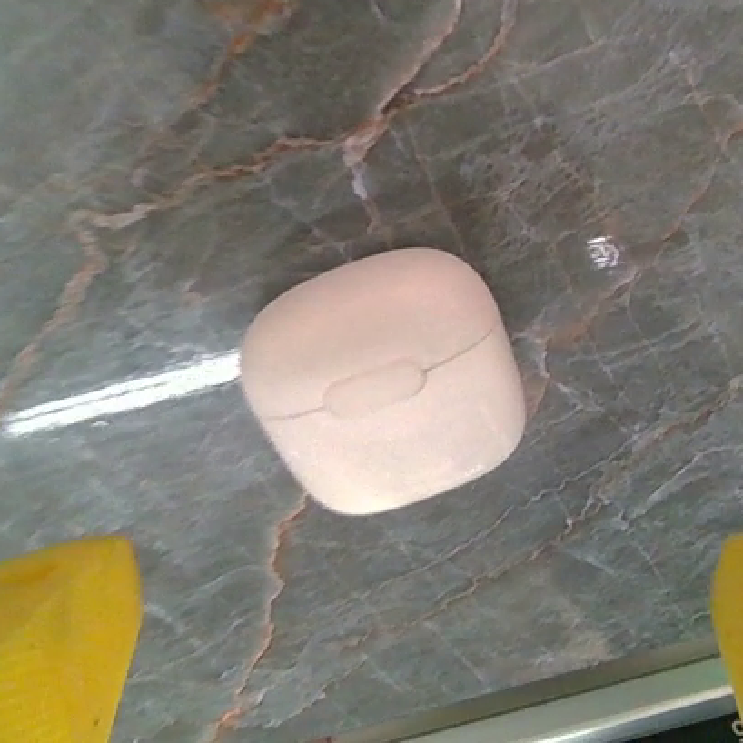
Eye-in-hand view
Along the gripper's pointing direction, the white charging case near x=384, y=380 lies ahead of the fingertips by 0.028 meters.
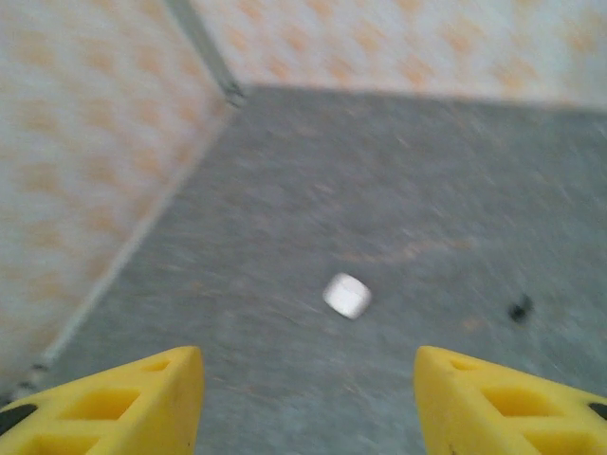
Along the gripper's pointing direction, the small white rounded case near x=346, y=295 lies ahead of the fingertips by 0.298 meters.
